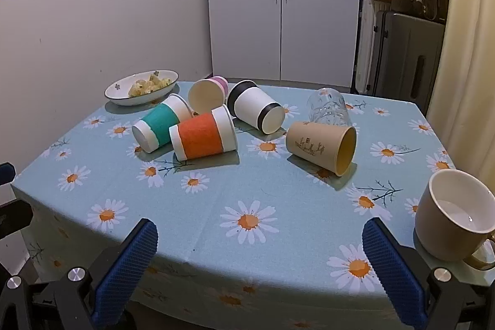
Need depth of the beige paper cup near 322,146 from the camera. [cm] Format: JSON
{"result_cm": 32.7}
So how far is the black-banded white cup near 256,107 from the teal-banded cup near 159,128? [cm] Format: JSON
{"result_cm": 16.2}
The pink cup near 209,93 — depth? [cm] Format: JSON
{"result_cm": 48.5}
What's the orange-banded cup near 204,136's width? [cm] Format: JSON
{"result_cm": 6.2}
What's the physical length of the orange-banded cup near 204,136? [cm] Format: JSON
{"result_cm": 9.1}
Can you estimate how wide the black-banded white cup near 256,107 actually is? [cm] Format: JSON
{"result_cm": 6.2}
